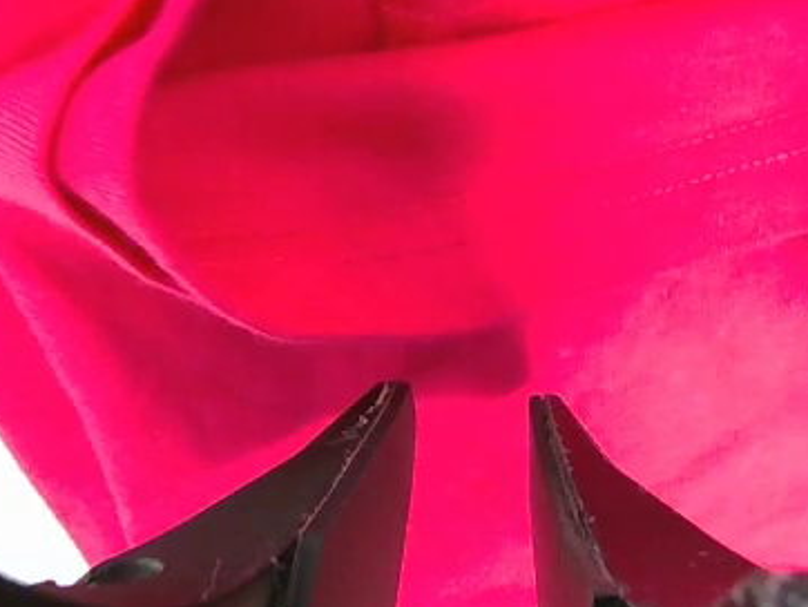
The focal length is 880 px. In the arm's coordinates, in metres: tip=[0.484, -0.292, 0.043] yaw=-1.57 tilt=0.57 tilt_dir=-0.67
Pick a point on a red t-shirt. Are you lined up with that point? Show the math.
Red t-shirt: at (525, 99)
Going straight down, the gripper lands at: (451, 383)
Error right in the image ≈ 0.007 m
Error up in the image ≈ 0.053 m
Image right, in the arm's axes = (cos(yaw), sin(yaw)) = (cos(-1.57), sin(-1.57)) = (0.001, -1.000)
Image up, in the arm's axes = (-sin(yaw), cos(yaw)) = (1.000, 0.001)
Move = error right × image right + error up × image up = 0.007 × (0.001, -1.000) + 0.053 × (1.000, 0.001) = (0.053, -0.007) m
Target = tip + move = (0.484, -0.292) + (0.053, -0.007) = (0.537, -0.299) m
Length of the move = √(0.053² + (-0.007)²) = 0.053 m
Lined up (within 0.02 m)? 0.053 ≥ 0.02, so no
